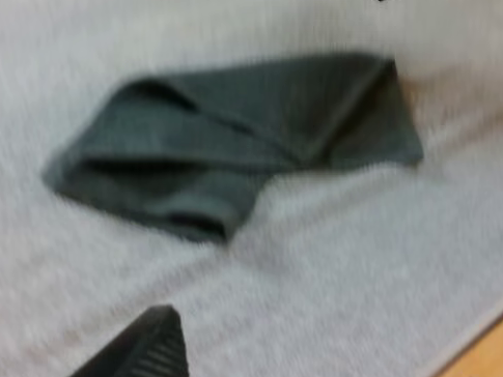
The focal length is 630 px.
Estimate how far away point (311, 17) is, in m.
0.62
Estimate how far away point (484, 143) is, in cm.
55.2
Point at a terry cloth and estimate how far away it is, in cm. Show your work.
Location: (178, 156)
Opposite edges: (44, 178), (413, 127)
Apparent span = √((413 − 44)² + (178 − 127)²) = 373 px
Physical span ≈ 29.2 cm
Distance = focal length × physical span / apparent span = 630 × 29.2 / 373 = 49.3 cm
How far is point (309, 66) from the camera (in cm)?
56.5
